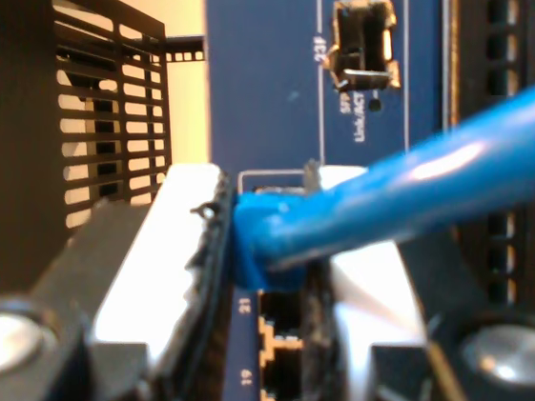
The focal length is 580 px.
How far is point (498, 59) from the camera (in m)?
0.092
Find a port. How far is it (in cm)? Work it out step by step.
Position in the image: (360, 63)
Edges: (332, 45), (391, 42)
Apparent size = sqrt((391 - 332)^2 + (45 - 42)^2) = 59 px
Physical size: about 1.0 cm
Depth = focal length * physical size / apparent size = 580 * 1.0 / 59 = 9.8 cm
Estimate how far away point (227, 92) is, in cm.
10.9
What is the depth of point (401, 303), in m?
0.070
